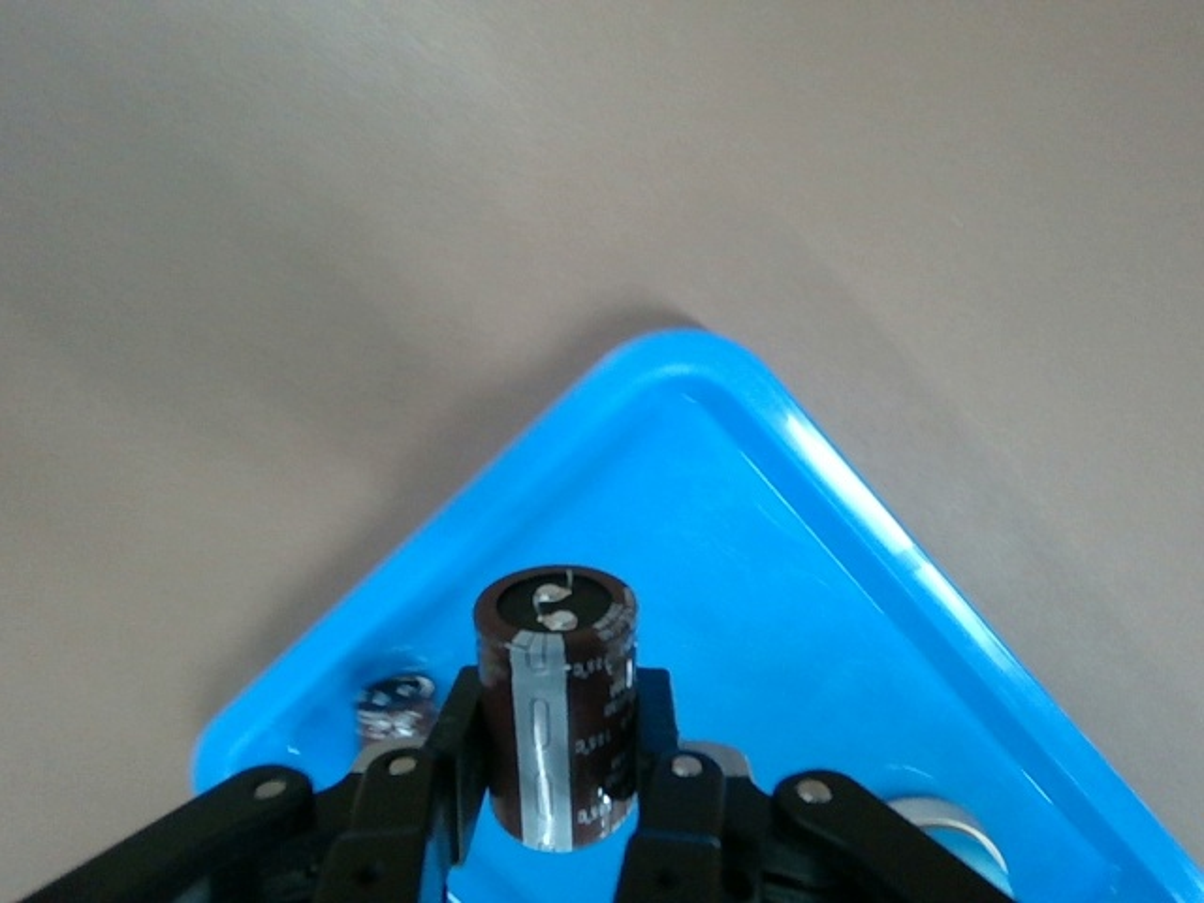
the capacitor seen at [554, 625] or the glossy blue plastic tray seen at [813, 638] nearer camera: the capacitor
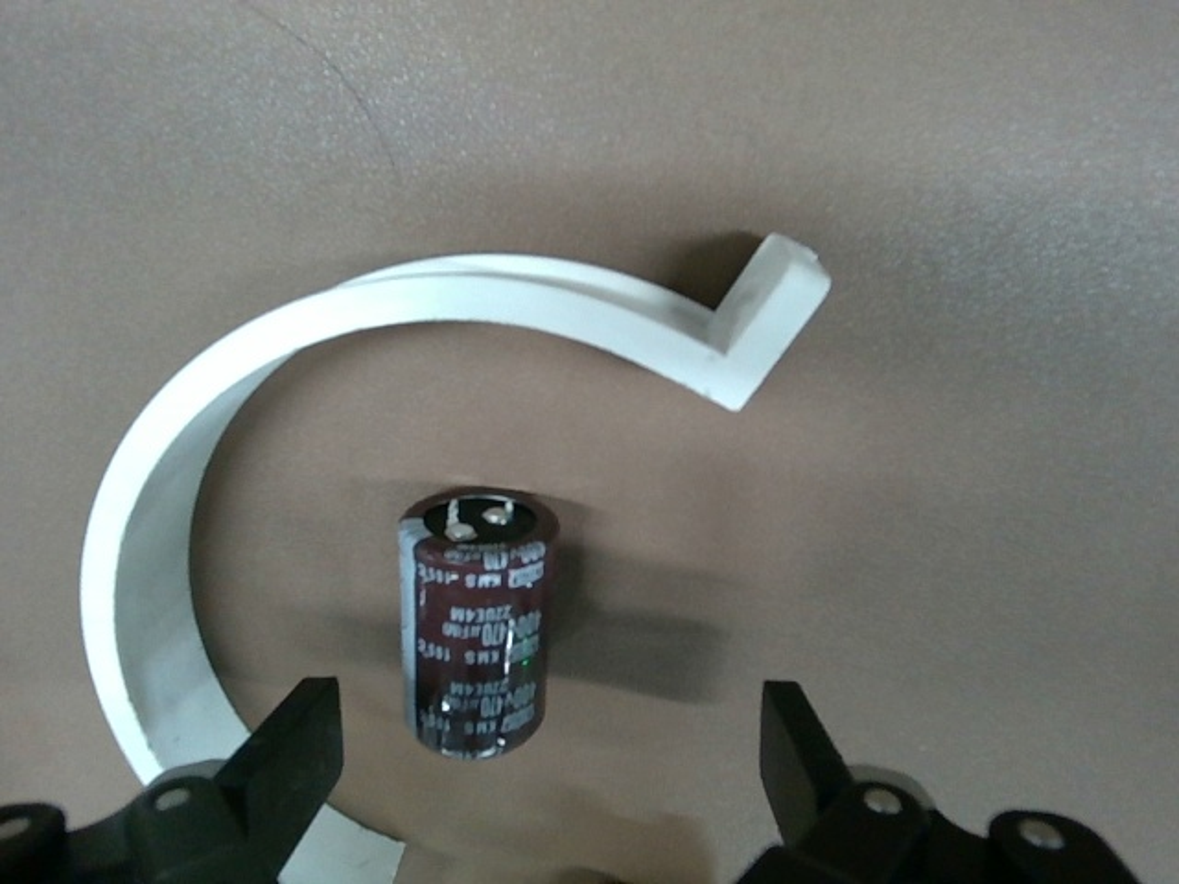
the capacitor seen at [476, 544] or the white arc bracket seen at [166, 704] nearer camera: the capacitor
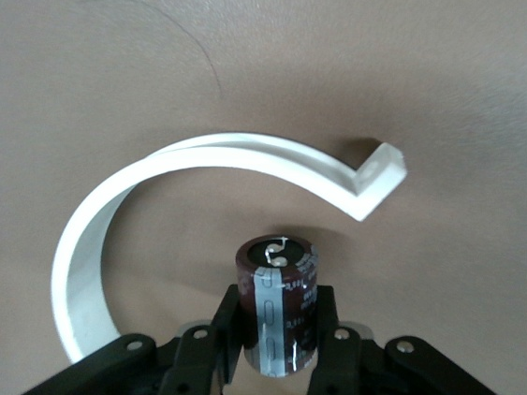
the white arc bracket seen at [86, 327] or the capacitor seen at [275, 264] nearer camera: the capacitor
